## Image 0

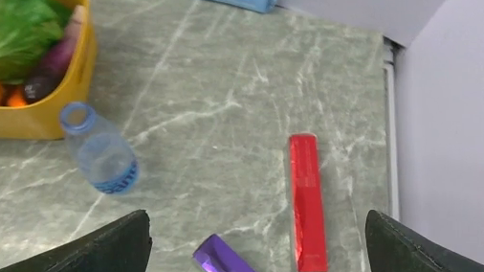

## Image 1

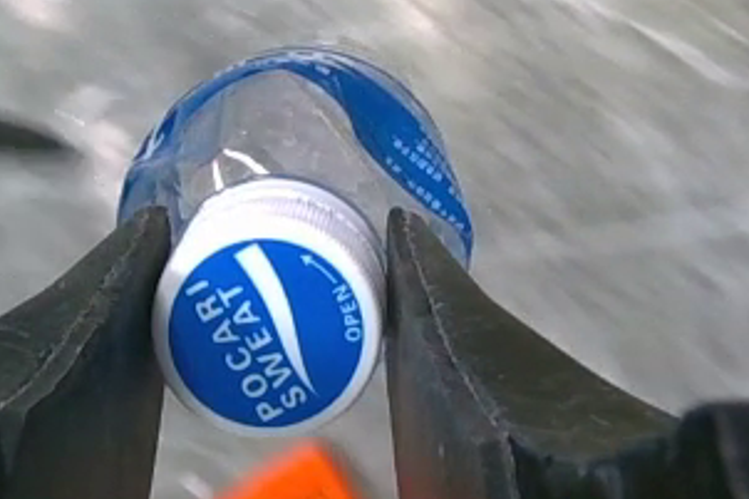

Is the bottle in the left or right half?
left
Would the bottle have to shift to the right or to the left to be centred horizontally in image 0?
right
